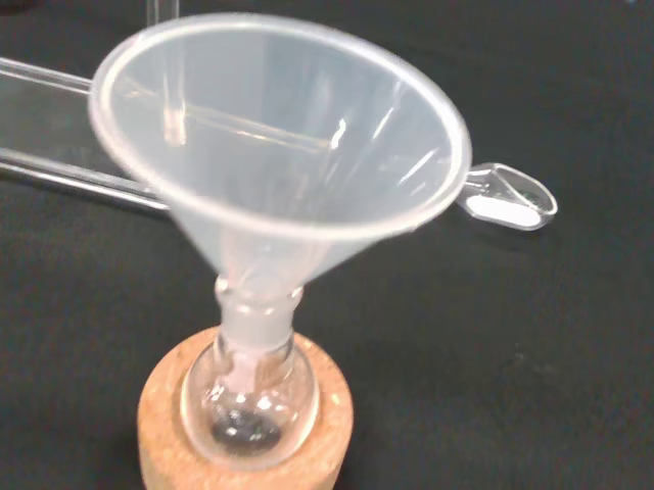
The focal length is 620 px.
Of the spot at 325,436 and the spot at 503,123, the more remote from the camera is the spot at 503,123.
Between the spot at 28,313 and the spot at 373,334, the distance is 159 millimetres.
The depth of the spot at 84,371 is 265 millimetres.
